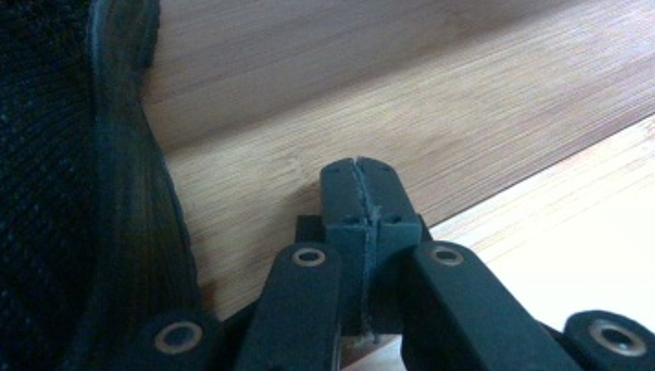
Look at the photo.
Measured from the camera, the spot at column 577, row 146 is 5.2 inches away.
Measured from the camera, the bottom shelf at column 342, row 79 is 5.7 inches away.
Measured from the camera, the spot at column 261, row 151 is 5.1 inches away.
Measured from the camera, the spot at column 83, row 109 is 3.0 inches away.
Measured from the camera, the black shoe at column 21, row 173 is 2.1 inches away.
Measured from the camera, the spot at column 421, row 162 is 5.0 inches away.
